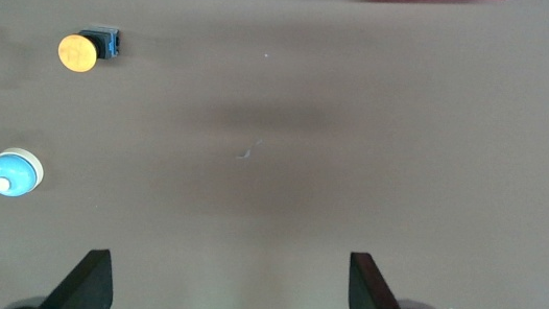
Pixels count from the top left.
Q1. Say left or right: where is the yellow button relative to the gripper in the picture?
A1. left

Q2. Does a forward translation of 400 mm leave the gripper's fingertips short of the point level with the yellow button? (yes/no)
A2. No

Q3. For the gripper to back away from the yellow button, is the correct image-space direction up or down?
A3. down

